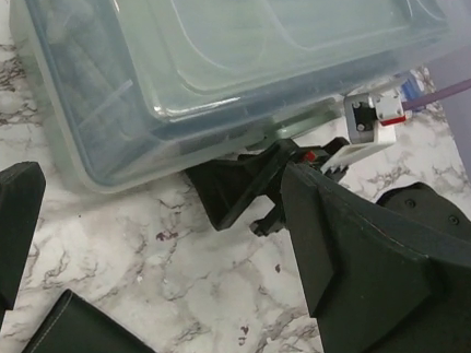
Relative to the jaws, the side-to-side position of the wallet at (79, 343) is 0.077 m to the left.
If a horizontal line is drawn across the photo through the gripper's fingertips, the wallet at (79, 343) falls below it.
